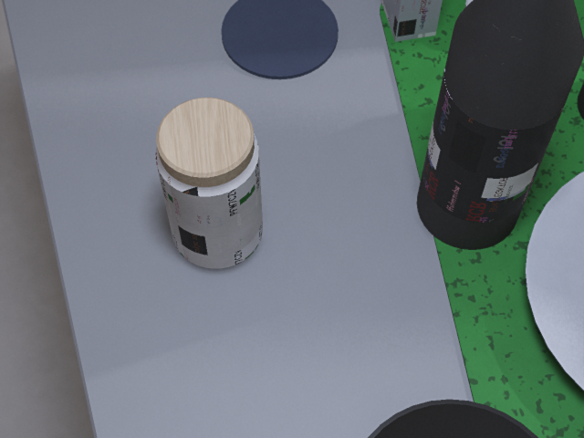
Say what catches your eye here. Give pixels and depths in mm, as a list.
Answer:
- coaster (279, 36): 797 mm

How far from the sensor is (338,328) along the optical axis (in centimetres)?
67.0

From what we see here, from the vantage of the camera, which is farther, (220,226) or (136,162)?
(136,162)

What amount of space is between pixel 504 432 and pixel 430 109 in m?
0.271

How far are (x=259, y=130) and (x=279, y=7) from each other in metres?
0.126

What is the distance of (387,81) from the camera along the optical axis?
0.778 metres

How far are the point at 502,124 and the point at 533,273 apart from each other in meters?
0.144

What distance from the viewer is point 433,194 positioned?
2.187 feet

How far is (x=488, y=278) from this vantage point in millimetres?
686

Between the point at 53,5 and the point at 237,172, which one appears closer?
the point at 237,172

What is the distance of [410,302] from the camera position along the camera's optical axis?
2.229ft

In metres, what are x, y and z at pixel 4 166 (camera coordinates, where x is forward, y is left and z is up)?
(1.644, 0.493, 0.090)

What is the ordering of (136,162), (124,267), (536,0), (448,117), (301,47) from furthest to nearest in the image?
(301,47) > (136,162) > (124,267) > (448,117) > (536,0)

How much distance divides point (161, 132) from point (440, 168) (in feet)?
0.606

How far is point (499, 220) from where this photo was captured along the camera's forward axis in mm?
665

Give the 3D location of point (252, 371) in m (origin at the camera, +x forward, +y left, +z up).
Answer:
(0.653, 0.027, -0.104)

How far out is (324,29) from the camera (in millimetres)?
801

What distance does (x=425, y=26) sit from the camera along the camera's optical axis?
0.786 metres
